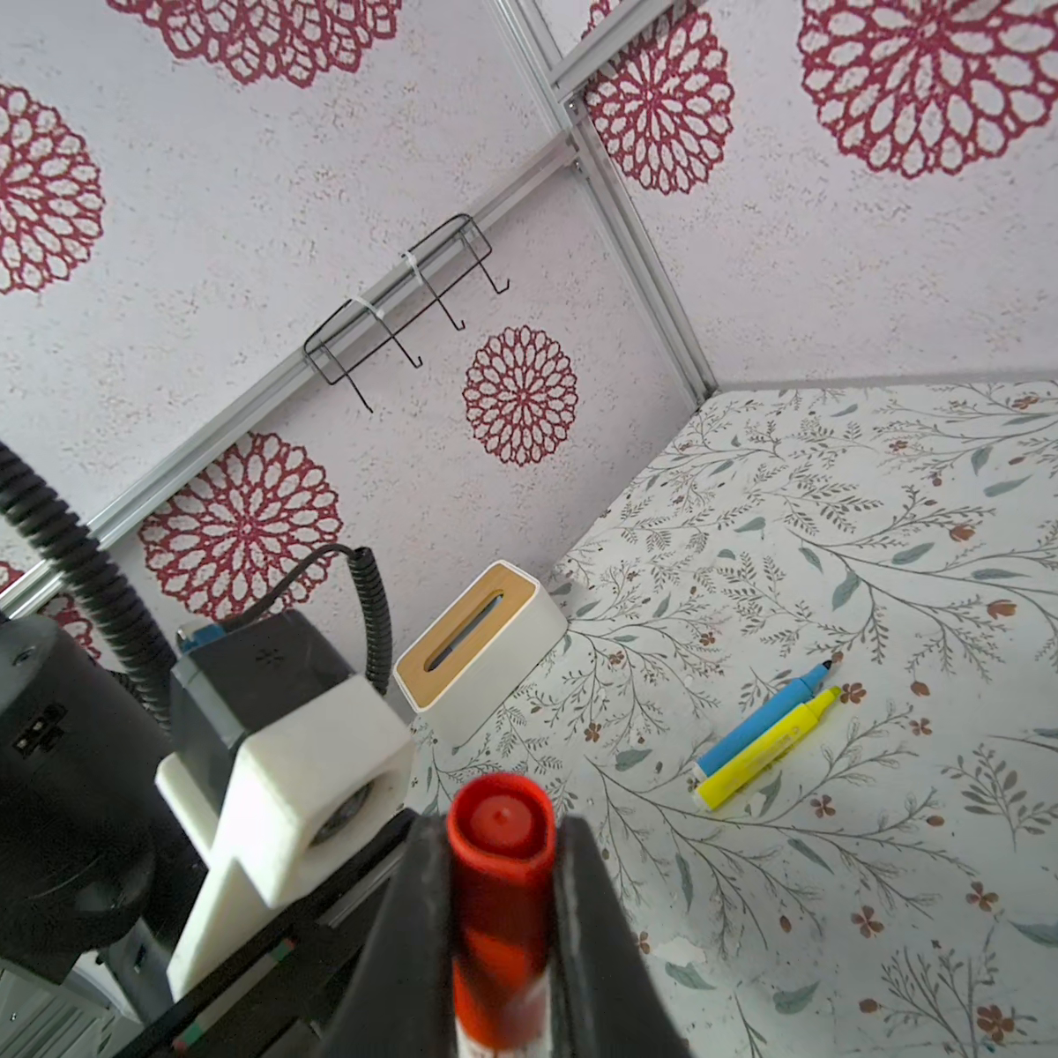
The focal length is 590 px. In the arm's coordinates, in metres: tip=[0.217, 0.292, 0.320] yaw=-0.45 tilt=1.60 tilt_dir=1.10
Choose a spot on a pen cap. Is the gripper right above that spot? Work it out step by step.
Pen cap: pixel (501, 824)
Where the gripper would land: (497, 851)
Gap right in the image ~ 0.007 m
Gap up in the image ~ -0.005 m (measured in the arm's xy plane; from this camera angle, the point appears above the landing spot)
Image right, in the arm's axes = (cos(yaw), sin(yaw)) = (cos(-0.45), sin(-0.45)) = (0.900, -0.435)
Image up, in the arm's axes = (-sin(yaw), cos(yaw)) = (0.435, 0.900)
Move = gap right * image right + gap up * image up = 0.007 * (0.900, -0.435) + (-0.005) * (0.435, 0.900) = (0.004, -0.008) m
New position = tip + move = (0.217, 0.292) + (0.004, -0.008) = (0.221, 0.284) m
Distance to move = sqrt(0.004**2 + (-0.008)**2) = 0.009 m
Lined up (within 0.02 m)? 0.009 < 0.02, so yes
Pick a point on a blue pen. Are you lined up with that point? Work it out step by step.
Blue pen: pixel (806, 685)
Where the gripper would land: (497, 851)
Gap right in the image ~ 0.067 m
Gap up in the image ~ 0.264 m
Image right, in the arm's axes = (cos(yaw), sin(yaw)) = (cos(-0.45), sin(-0.45)) = (0.900, -0.435)
Image up, in the arm's axes = (-sin(yaw), cos(yaw)) = (0.435, 0.900)
Move = gap right * image right + gap up * image up = 0.067 * (0.900, -0.435) + 0.264 * (0.435, 0.900) = (0.175, 0.208) m
New position = tip + move = (0.217, 0.292) + (0.175, 0.208) = (0.392, 0.500) m
Distance to move = sqrt(0.175**2 + 0.208**2) = 0.272 m
Lined up (within 0.02 m)? 0.272 >= 0.02, so no
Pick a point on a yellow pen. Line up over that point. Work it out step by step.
Yellow pen: pixel (783, 736)
Where the gripper would land: (497, 851)
Gap right in the image ~ 0.036 m
Gap up in the image ~ 0.238 m
Image right, in the arm's axes = (cos(yaw), sin(yaw)) = (cos(-0.45), sin(-0.45)) = (0.900, -0.435)
Image up, in the arm's axes = (-sin(yaw), cos(yaw)) = (0.435, 0.900)
Move = gap right * image right + gap up * image up = 0.036 * (0.900, -0.435) + 0.238 * (0.435, 0.900) = (0.136, 0.199) m
New position = tip + move = (0.217, 0.292) + (0.136, 0.199) = (0.353, 0.491) m
Distance to move = sqrt(0.136**2 + 0.199**2) = 0.241 m
Lined up before the move (within 0.02 m)? 0.241 >= 0.02, so no
